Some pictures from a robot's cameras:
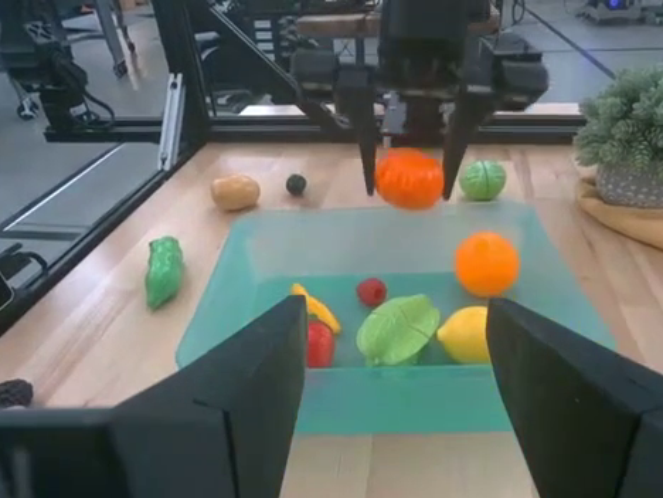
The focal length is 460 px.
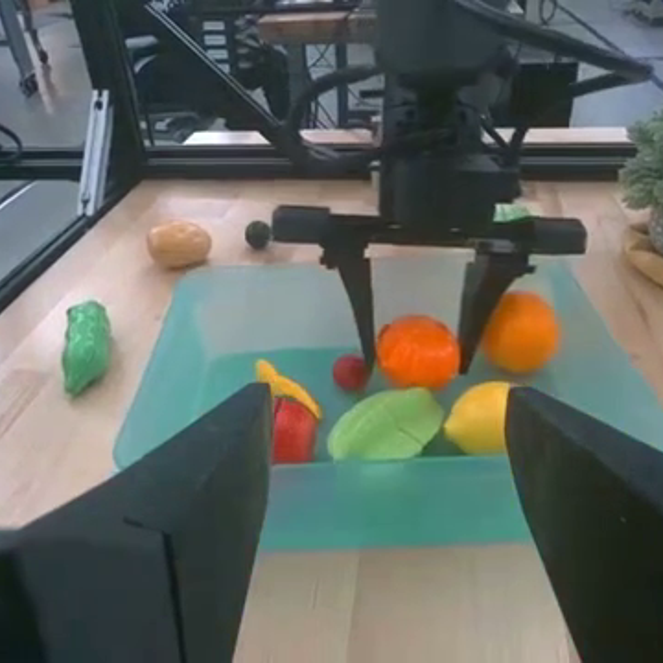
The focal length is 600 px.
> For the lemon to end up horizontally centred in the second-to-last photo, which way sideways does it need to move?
left
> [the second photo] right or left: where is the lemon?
right
